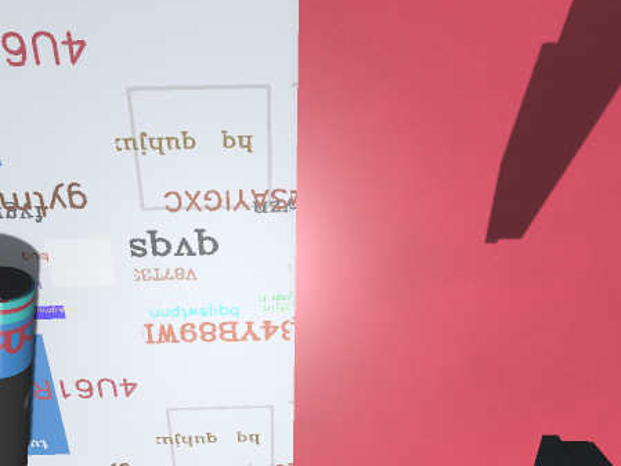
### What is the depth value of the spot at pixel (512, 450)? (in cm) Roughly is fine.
About 15 centimetres.

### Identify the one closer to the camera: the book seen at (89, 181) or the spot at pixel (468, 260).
The book seen at (89, 181).

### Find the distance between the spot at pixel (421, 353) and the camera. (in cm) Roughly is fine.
About 13 centimetres.

